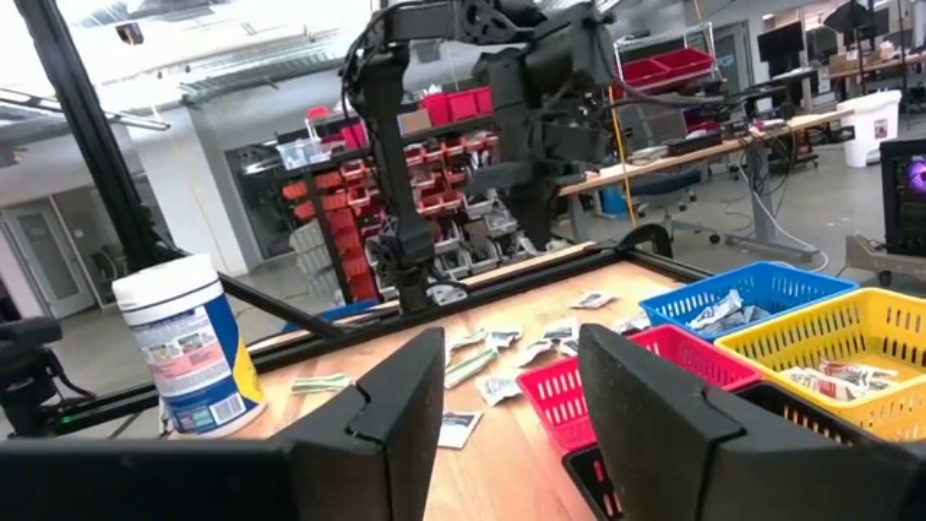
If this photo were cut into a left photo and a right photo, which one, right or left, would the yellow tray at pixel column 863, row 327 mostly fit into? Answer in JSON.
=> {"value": "right"}
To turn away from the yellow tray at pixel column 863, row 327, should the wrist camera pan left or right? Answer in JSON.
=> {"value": "left"}
